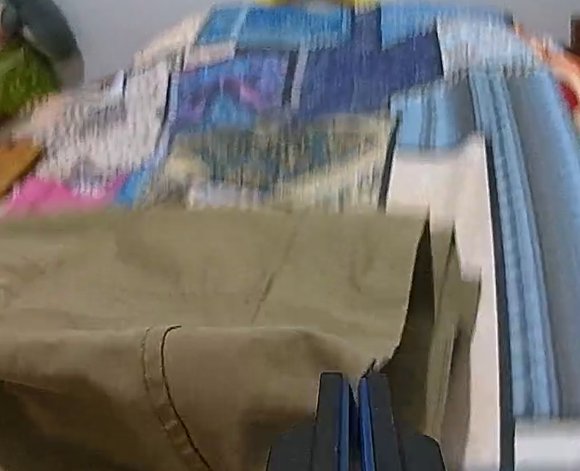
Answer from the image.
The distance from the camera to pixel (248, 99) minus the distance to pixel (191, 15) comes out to -90.7 centimetres.
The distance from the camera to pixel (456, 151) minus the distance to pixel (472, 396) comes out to 17.8 centimetres.
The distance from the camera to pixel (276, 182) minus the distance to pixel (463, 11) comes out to -19.4 centimetres.
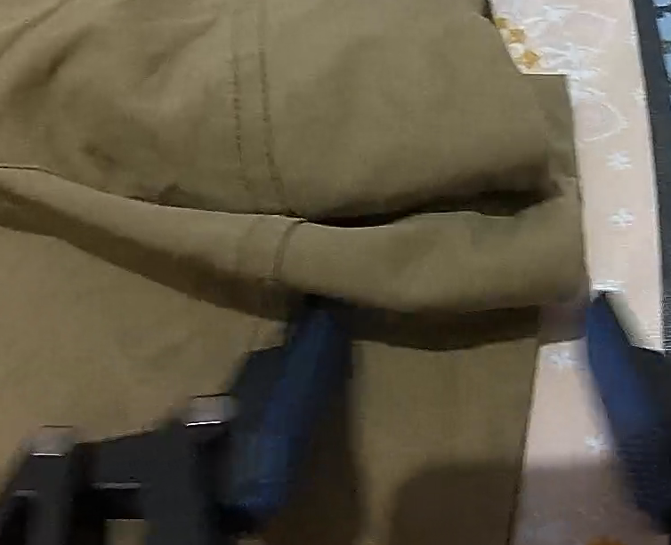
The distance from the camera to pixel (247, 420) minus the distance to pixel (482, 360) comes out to -2.9 centimetres.
